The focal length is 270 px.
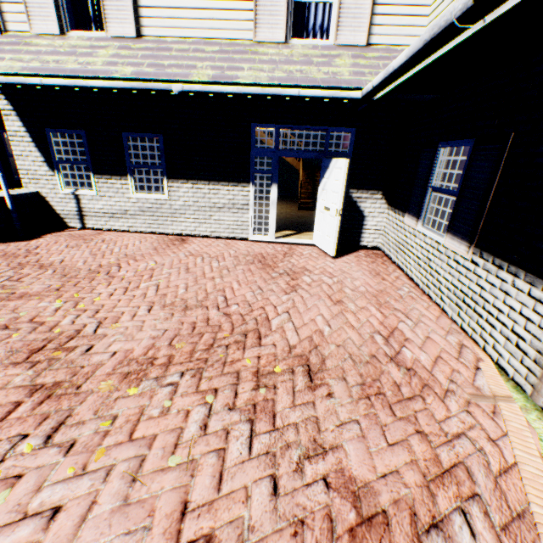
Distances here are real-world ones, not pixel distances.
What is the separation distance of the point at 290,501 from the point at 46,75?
26.2 feet

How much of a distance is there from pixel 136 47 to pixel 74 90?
1610mm

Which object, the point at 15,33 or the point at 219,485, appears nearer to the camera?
the point at 219,485

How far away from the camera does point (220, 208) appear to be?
7.46m

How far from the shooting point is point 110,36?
602cm

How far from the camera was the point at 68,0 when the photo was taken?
8367 millimetres

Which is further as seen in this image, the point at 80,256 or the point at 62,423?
the point at 80,256

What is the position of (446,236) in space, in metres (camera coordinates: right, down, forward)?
(2.87, -0.58, 4.45)

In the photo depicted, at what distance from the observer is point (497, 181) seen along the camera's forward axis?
11.4 feet

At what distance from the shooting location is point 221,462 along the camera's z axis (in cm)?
202

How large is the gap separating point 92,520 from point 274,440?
4.11ft

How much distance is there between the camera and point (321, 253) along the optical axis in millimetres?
7199

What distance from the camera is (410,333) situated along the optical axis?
389 cm

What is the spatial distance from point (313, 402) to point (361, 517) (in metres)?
0.93

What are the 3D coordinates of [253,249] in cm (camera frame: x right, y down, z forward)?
(-48, -59, 717)

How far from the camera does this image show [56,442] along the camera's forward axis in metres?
2.06

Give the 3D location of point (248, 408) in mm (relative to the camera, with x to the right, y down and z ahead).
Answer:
(-214, 1257, 2490)

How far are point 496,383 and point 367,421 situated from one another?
1.73m

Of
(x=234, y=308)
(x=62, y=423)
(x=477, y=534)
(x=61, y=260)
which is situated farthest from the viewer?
(x=61, y=260)

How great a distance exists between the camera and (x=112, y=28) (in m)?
5.96

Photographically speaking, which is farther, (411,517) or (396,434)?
(396,434)

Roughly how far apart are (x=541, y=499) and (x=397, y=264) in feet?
15.9

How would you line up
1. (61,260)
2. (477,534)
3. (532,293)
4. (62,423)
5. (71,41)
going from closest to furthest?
(477,534), (62,423), (532,293), (61,260), (71,41)
